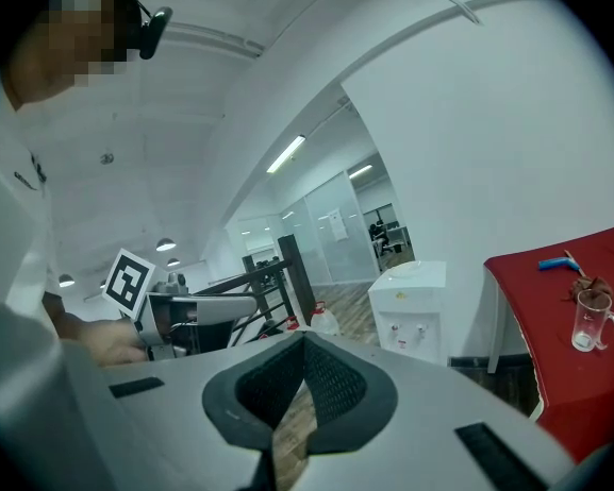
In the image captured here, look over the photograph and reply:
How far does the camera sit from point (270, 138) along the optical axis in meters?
1.489

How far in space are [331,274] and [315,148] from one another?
285.8 cm

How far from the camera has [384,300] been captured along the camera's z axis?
1.838 ft

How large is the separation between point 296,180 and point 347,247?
1986mm

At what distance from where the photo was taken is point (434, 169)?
0.674 metres

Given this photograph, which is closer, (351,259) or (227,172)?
(227,172)

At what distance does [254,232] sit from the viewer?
13.978ft

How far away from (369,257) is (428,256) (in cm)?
233.0

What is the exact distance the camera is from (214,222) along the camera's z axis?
313.0cm

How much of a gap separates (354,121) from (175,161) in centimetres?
349.8

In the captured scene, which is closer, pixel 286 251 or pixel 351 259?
pixel 286 251

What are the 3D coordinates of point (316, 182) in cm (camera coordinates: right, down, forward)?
(21.3, -139.0, 342.8)

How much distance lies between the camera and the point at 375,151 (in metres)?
2.509

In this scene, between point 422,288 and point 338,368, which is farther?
point 422,288

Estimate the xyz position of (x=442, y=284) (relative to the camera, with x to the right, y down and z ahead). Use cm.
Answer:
(42.0, 11.4, 40.8)

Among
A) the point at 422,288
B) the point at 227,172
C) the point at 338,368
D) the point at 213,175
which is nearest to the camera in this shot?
the point at 338,368

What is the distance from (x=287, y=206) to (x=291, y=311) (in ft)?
10.139

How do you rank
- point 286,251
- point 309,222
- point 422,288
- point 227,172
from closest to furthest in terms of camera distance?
point 422,288, point 286,251, point 227,172, point 309,222

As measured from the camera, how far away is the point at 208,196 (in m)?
3.033

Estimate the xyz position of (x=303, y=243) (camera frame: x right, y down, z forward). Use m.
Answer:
(-0.081, -0.041, 4.136)

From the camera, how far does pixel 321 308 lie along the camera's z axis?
4.533ft

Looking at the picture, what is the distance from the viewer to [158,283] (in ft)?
0.545

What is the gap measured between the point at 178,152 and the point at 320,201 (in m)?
3.048
